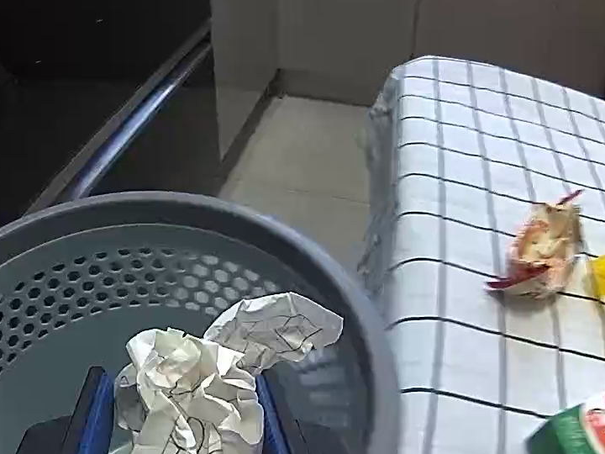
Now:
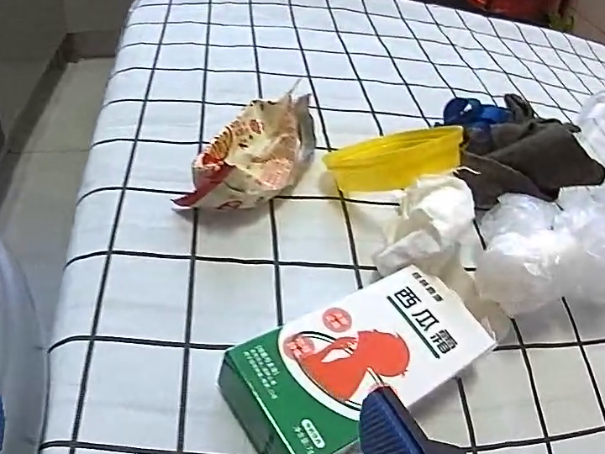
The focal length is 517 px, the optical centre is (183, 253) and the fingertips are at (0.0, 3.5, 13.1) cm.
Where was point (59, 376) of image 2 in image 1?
[407, 419]
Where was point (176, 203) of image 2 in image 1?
[488, 284]
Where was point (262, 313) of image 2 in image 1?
[549, 388]
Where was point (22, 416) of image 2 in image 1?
[395, 451]
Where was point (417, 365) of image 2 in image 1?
out of view
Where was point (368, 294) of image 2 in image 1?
out of view
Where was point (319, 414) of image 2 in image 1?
out of view
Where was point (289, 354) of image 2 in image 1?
[587, 424]
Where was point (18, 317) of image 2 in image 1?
[391, 367]
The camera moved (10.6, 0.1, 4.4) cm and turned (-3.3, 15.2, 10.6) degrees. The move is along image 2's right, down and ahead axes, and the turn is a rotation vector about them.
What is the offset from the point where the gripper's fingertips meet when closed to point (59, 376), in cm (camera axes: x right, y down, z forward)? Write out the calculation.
In image 1: (407, 419)
Lens distortion: too large to triangulate
Depth by eye ≈ 20.0 cm
Right of the camera ≈ -5.0 cm
Down from the camera ≈ 4.9 cm
Offset = (right, down, depth) - fingertips = (-5.0, 4.9, 20.0) - (0.0, 3.5, 13.1) = (-5.0, 1.4, 6.9) cm
Would closing now pinch that exact spot? no
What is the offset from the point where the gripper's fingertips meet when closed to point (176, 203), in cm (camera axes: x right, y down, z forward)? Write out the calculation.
In image 1: (488, 284)
Lens distortion: too large to triangulate
Depth by eye ≈ 25.8 cm
Right of the camera = (x - centre x) · depth / focal length = (176 - 183) · 25.8 / 517 = -0.3 cm
Down from the camera = (y - centre y) · depth / focal length = (203 - 253) · 25.8 / 517 = -2.5 cm
Offset = (right, down, depth) - fingertips = (-0.3, -2.5, 25.8) - (0.0, 3.5, 13.1) = (-0.3, -6.0, 12.7) cm
Would closing now pinch that exact spot? no
